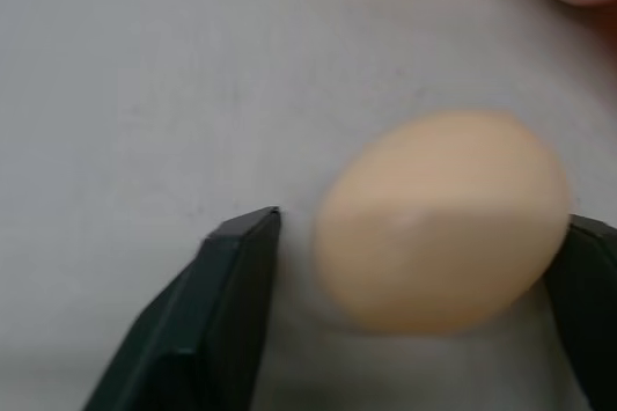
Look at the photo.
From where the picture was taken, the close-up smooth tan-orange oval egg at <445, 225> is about 7.3 cm away.
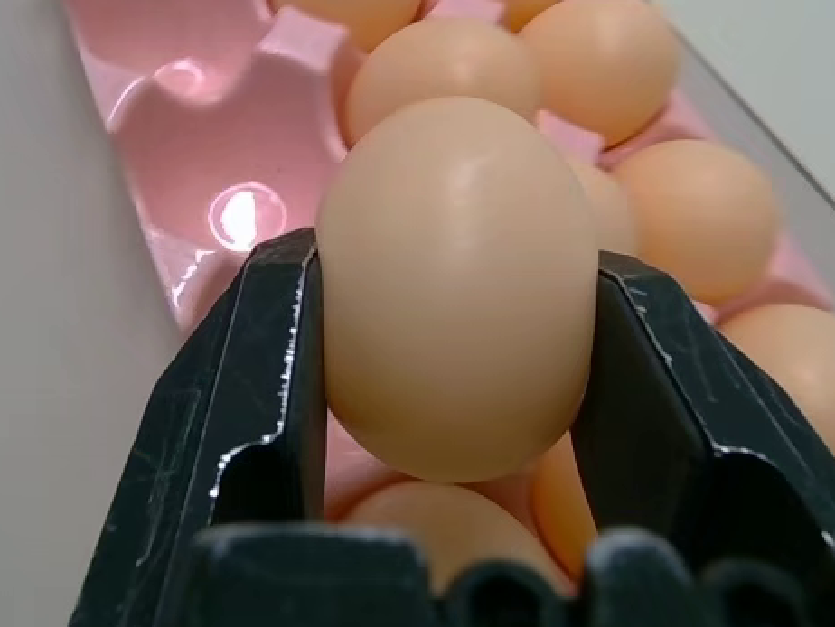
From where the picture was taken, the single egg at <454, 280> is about 7.7 cm away.
